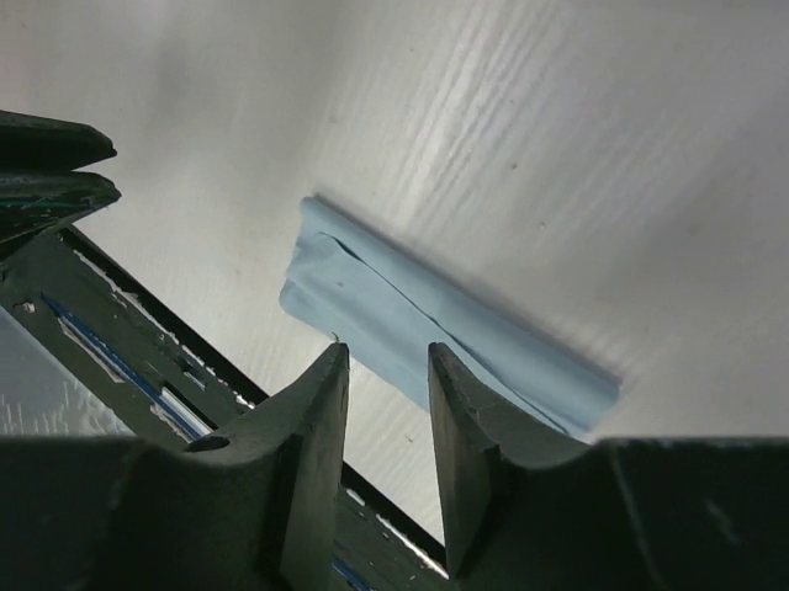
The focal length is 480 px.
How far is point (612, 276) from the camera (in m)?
0.150
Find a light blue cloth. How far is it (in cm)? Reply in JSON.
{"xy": [354, 288], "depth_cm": 20.1}
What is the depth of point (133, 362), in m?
0.311
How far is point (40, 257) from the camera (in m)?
0.322
